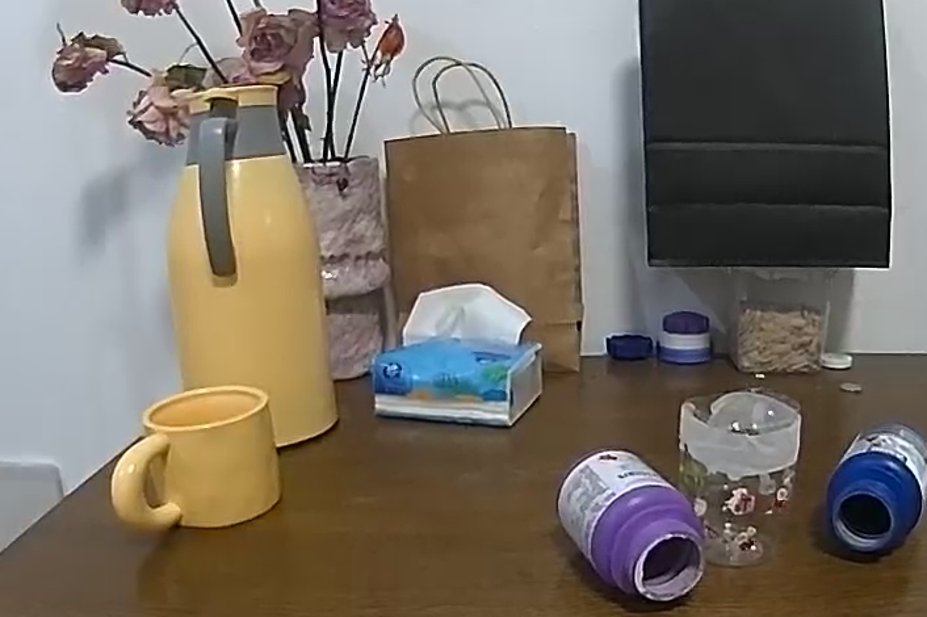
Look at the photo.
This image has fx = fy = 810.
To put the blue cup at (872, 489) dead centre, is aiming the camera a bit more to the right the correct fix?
Yes
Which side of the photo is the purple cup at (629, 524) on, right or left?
Right
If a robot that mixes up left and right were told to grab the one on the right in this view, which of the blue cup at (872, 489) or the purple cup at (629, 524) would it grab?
The purple cup
